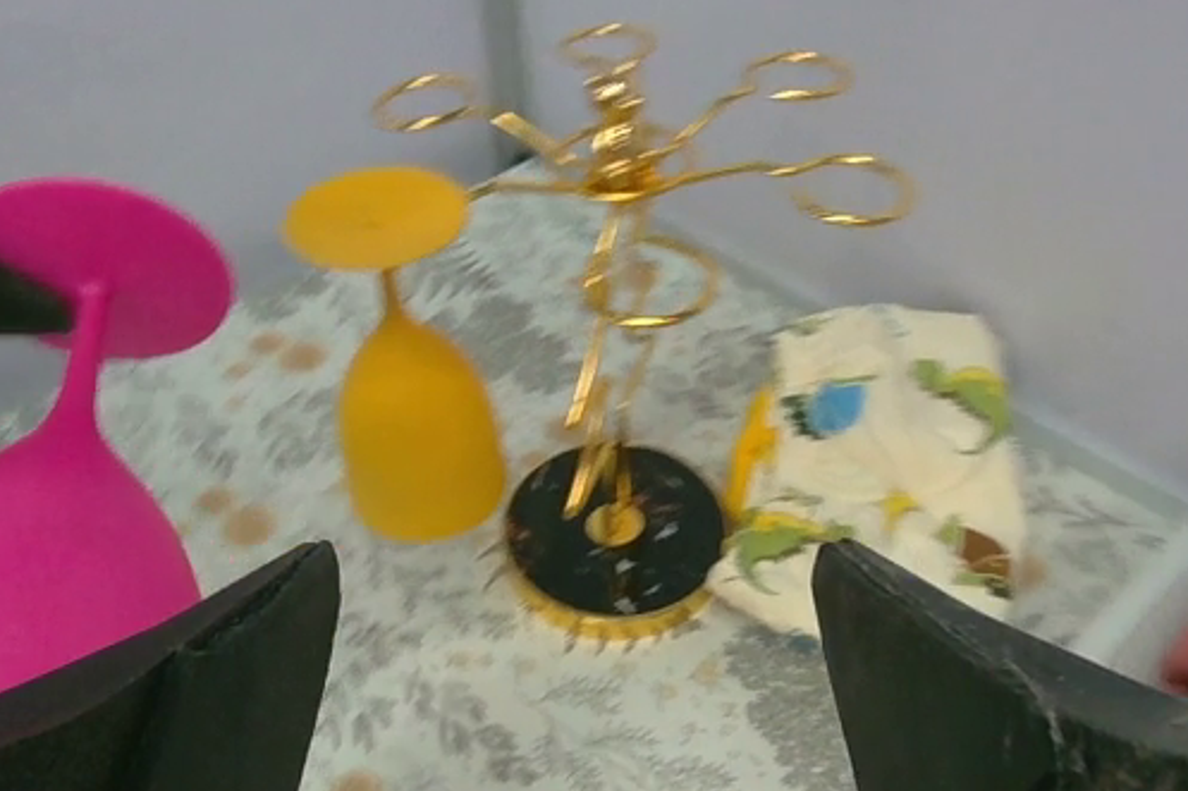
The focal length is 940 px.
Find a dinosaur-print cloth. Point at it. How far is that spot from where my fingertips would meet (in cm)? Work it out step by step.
Where the fingertips would meet: at (577, 558), depth: about 14.9 cm
Dinosaur-print cloth: at (890, 455), depth: about 62.5 cm
Ahead = object depth - fingertip depth = 62.5 - 14.9 = 47.6 cm
Right of the fingertips: about 20.7 cm
Down from the fingertips: about -0.9 cm
Total distance = sqrt(ahead^2 + right^2 + down^2) = sqrt(47.6^2 + 20.7^2 + (-0.9)^2) = 51.9 cm
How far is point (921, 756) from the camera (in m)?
0.102
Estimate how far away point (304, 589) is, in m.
0.129
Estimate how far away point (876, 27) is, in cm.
65.4
